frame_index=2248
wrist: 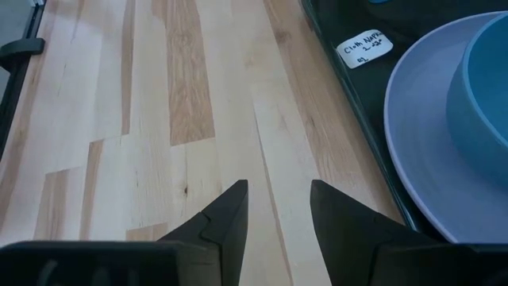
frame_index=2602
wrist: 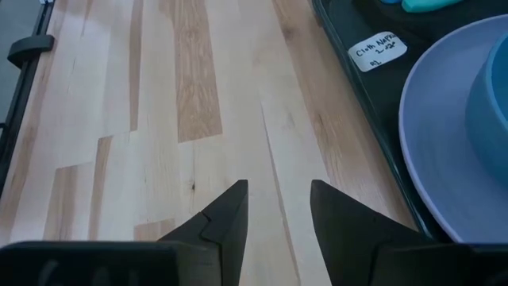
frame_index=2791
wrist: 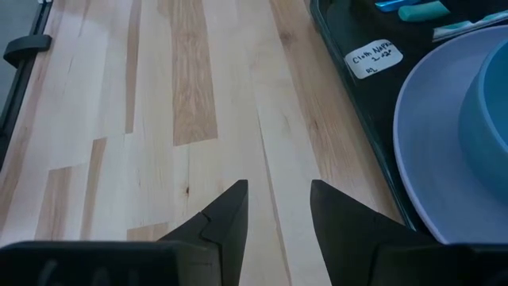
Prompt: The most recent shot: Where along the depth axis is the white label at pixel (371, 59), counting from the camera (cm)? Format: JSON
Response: {"estimate_cm": 26.7}

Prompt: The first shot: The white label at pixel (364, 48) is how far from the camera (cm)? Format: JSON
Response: {"estimate_cm": 27.2}

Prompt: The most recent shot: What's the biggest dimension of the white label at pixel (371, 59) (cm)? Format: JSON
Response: {"estimate_cm": 5.6}

